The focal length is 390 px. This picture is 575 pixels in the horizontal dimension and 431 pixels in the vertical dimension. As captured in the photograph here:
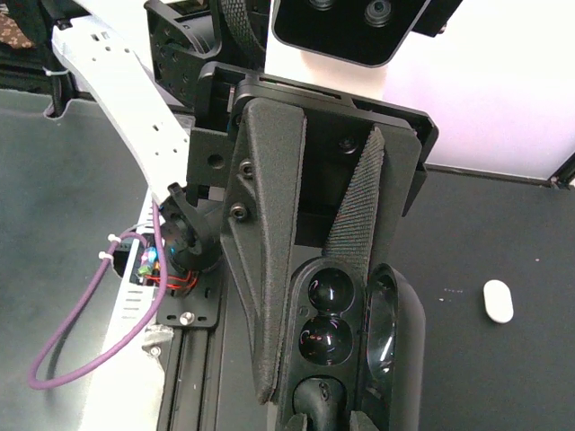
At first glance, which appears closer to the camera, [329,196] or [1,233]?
[329,196]

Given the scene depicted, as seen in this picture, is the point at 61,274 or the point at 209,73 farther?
the point at 61,274

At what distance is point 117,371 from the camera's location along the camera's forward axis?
0.429 metres

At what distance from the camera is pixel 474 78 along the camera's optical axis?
65.1 cm

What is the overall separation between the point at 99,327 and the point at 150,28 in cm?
33.7

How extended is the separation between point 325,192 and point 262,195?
0.135ft

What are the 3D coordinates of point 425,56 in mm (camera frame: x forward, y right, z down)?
(617, 226, -260)

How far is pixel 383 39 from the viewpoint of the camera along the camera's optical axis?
5.08 inches

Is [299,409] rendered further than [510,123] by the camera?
No

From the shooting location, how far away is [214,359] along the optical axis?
45.5 centimetres

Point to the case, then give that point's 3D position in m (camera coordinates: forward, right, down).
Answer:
(395, 350), at (0.101, 0.029, 0.036)

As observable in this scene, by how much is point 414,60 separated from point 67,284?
1.950 ft

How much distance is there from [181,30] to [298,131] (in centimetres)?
16.0

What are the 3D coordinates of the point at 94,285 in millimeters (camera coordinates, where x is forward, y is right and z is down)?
(482, -229, 83)

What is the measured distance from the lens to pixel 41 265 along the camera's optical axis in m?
0.490

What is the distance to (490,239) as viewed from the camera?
0.650 m

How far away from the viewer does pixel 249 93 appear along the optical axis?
135 millimetres

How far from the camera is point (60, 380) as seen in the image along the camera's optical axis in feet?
1.151
